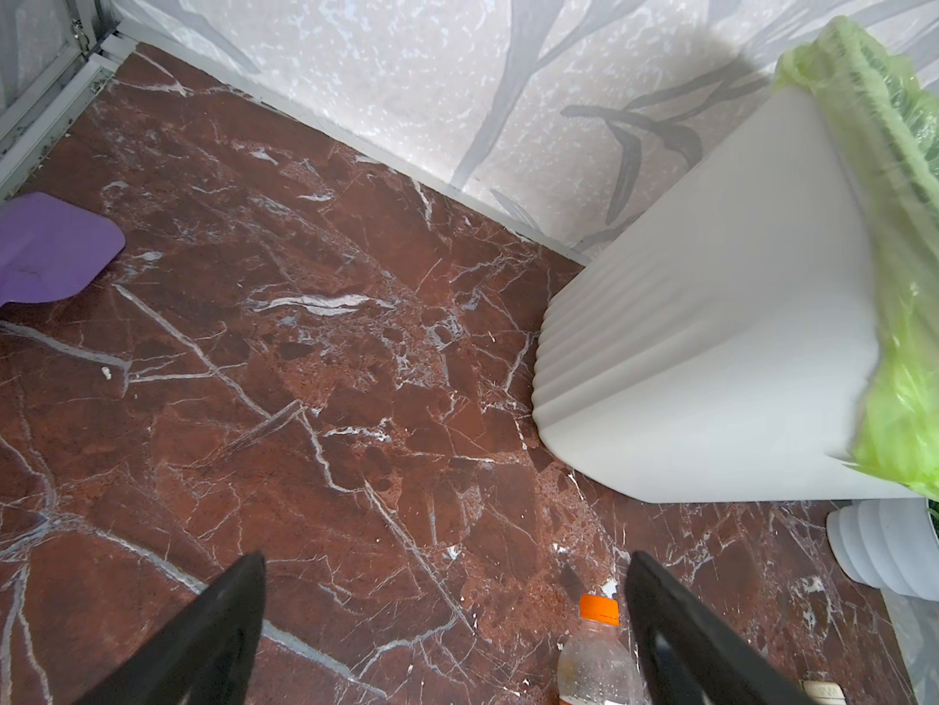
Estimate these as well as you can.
The sideways and vertical offset from the gripper's axis to the orange cap seen at [597, 608] is 12.8 centimeters to the right and 23.5 centimeters down.
With respect to the gripper tips, the lateral displacement of the white bin seen at [707, 351] is 15.8 centimeters to the right.
The remaining forward travel before the fingers are even with the orange cap seen at [597, 608] is 13.9 centimeters.
Judging by eye, the white bin seen at [707, 351] is 23.4 centimeters from the camera.
